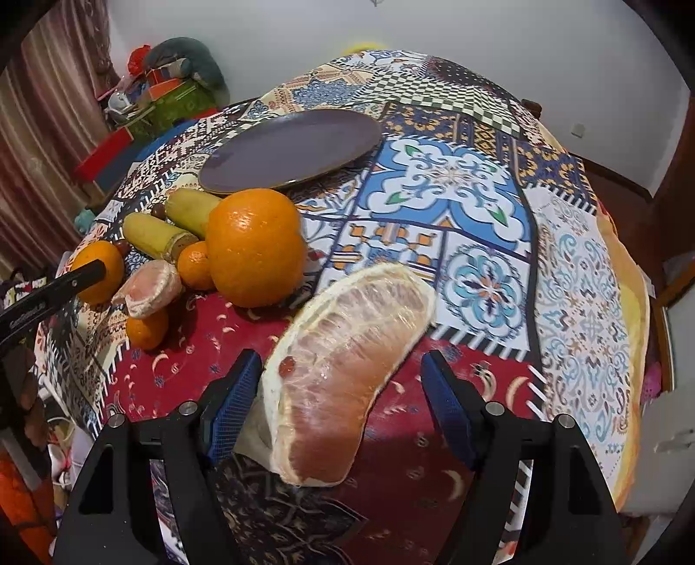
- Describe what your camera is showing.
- My open gripper is over a table covered with a colourful patchwork-print cloth, with a peeled citrus segment between its fingers and more fruit and a dark plate beyond.
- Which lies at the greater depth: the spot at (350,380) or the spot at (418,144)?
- the spot at (418,144)
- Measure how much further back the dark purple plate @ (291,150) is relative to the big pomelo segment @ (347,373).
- Just about 14.9 cm.
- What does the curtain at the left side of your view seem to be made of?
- It seems to be made of fabric.
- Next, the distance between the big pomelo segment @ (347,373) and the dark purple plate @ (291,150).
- approx 24.1 cm
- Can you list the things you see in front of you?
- I see a large peeled citrus segment, several orange fruits, yellowish-green fruits, a smaller peeled piece, a dark plate, a patterned cloth, a curtain and my gripper's fingers.
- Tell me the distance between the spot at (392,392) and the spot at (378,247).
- They're about 8.4 cm apart.
